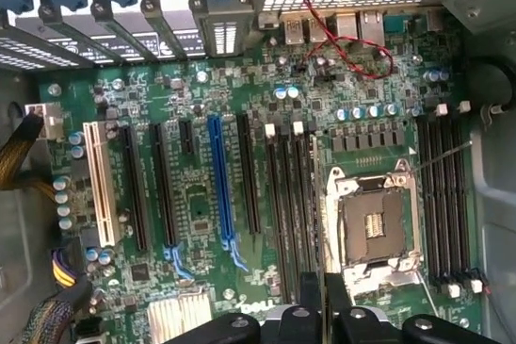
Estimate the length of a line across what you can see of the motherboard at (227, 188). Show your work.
Real span ≈ 31.8 cm
Opposite edges: (58, 204), (469, 167)
Apparent span = √((469 − 58)² + (204 − 167)²) = 413 px
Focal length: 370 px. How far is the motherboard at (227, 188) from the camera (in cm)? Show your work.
Depth = focal length × real span / apparent span = 370 × 31.8 / 413 = 28.5 cm
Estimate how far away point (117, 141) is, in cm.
26.3
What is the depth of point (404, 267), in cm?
30.1
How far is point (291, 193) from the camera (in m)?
0.284
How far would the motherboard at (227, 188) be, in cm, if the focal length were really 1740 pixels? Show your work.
Depth = focal length × real span / apparent span = 1740 × 31.8 / 413 = 134.0 cm
